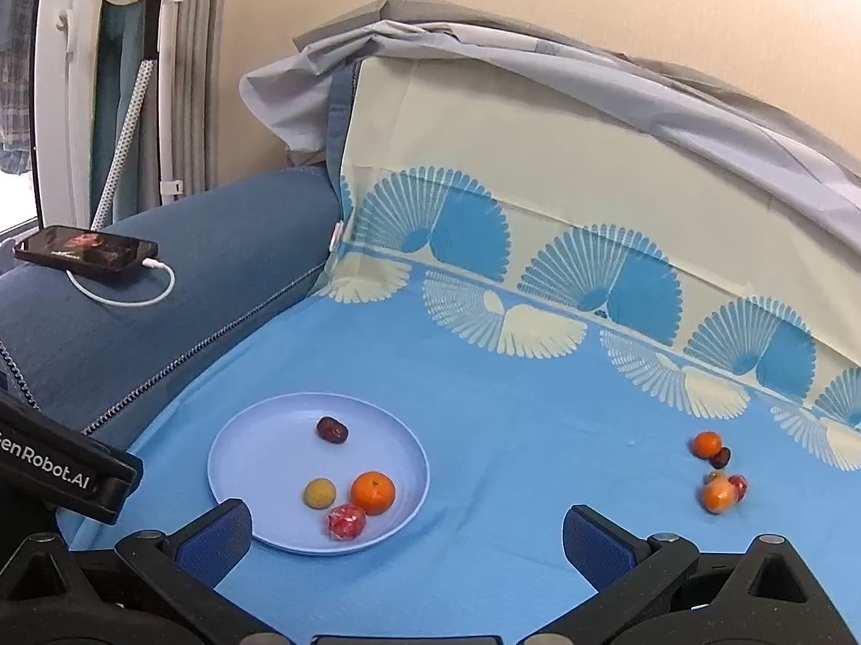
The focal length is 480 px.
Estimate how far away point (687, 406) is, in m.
0.614
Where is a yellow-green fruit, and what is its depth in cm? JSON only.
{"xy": [319, 494], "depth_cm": 39.8}
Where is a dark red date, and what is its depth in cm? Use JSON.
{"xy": [333, 430], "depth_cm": 46.9}
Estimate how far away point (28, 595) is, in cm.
6.2
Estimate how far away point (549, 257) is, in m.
0.729
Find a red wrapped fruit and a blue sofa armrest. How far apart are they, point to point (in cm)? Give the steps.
Red wrapped fruit: at (346, 522), depth ~ 37.0 cm
Blue sofa armrest: at (110, 336), depth ~ 37.8 cm
Gap in the image plane ~ 27.3 cm
Depth gap = 37.8 - 37.0 = 0.8 cm
Straight-line distance = sqrt(gap in the image plane**2 + depth gap**2) = sqrt(27.3**2 + 0.8**2) = 27.3 cm
